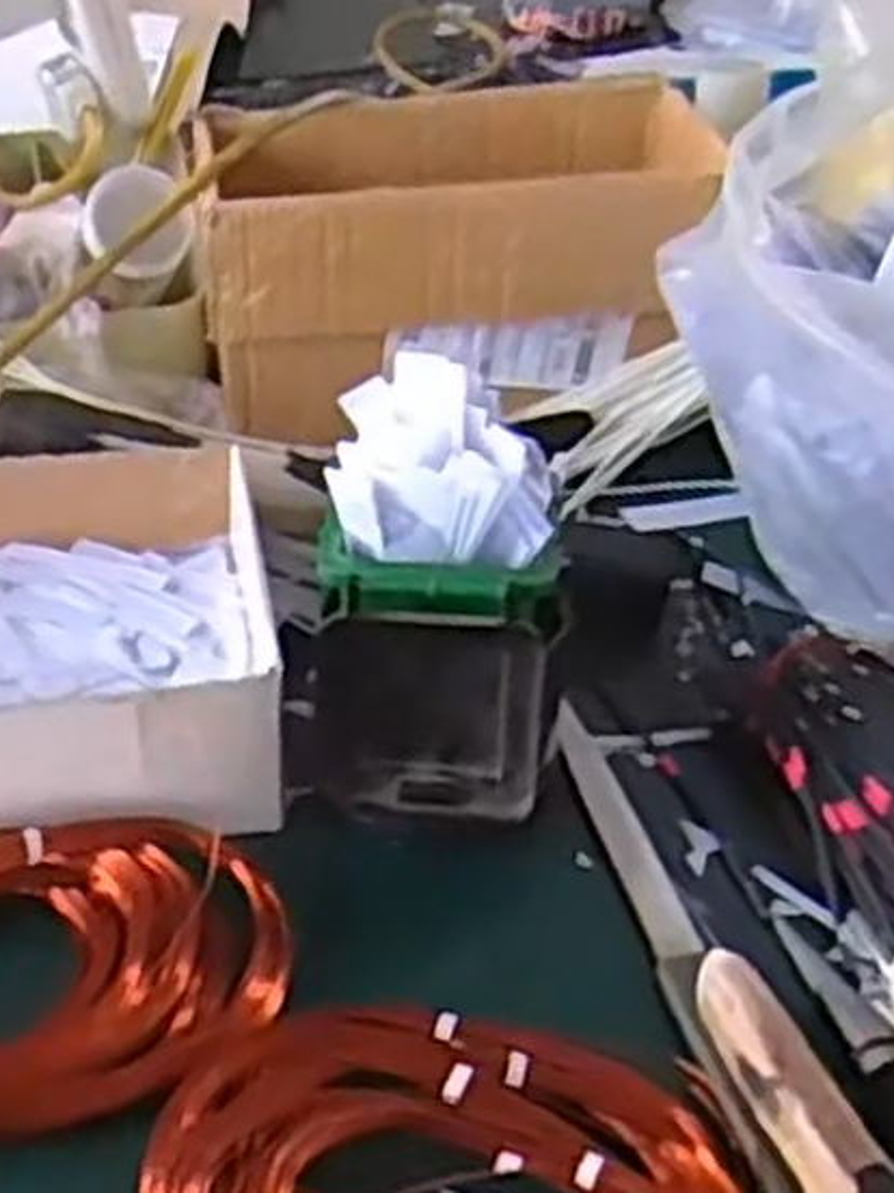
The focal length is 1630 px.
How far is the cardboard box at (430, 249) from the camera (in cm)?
89.6
